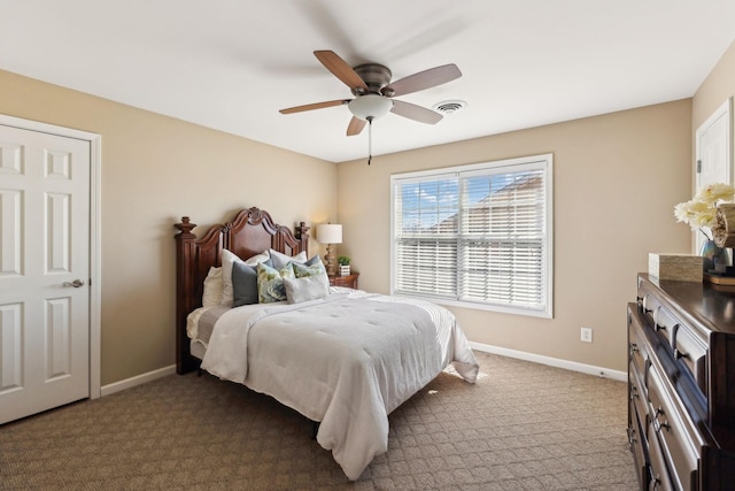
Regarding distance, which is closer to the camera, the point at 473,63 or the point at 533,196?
the point at 473,63

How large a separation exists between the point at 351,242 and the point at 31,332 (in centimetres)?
347

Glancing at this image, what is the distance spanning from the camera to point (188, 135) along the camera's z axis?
11.0 feet

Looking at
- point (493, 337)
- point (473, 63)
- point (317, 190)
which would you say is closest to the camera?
point (473, 63)

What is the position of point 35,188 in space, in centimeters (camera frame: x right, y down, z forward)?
(-246, -42, 244)

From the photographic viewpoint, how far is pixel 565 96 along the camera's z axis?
2.73 metres

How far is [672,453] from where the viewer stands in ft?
3.47

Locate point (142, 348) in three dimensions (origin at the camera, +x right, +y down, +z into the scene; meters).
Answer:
(-2.07, 0.95, 3.04)

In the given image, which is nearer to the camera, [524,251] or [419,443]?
[419,443]

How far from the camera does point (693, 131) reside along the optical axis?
2.73 m

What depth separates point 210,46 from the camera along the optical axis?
2029mm

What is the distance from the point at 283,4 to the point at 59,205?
7.67ft

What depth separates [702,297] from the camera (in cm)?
120

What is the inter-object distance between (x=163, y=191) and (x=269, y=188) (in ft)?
4.06

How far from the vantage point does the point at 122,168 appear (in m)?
2.88

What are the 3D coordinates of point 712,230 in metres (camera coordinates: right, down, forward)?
(1.45, -0.06, 1.39)

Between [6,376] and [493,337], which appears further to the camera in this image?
[493,337]

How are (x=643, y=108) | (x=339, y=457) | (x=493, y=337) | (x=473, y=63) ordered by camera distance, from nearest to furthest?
(x=339, y=457)
(x=473, y=63)
(x=643, y=108)
(x=493, y=337)

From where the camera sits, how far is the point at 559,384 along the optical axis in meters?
3.00

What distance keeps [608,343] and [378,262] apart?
2737mm

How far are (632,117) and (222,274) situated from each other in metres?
4.13

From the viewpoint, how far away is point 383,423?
1.87 meters

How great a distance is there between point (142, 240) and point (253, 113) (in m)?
1.55
